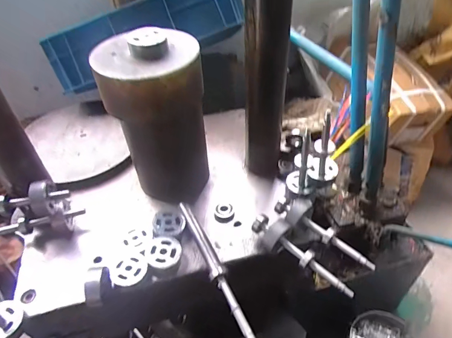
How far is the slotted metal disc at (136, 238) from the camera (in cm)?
52.9
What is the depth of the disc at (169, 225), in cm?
54.2
